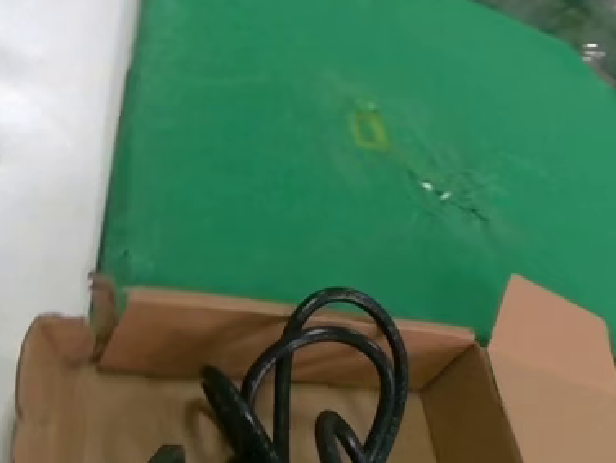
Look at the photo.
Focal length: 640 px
The camera sees point column 247, row 362 at a depth of 29.5 cm.
The distance from the box floor at column 95, row 442 to point column 497, row 28 is 64.6 cm.
Measured point to point, point column 218, row 161 and point column 420, row 206 are 15.2 cm apart.
Measured from the camera, the box floor at column 95, row 442 is 26.1 cm away.
Point column 497, row 28 has a depth from the camera of 72.9 cm.
Weighing point column 420, row 206 against point column 526, row 292 for camera distance, the nearer is point column 526, row 292.
In this image, the depth of point column 61, row 437 is roughly 24.4 cm.
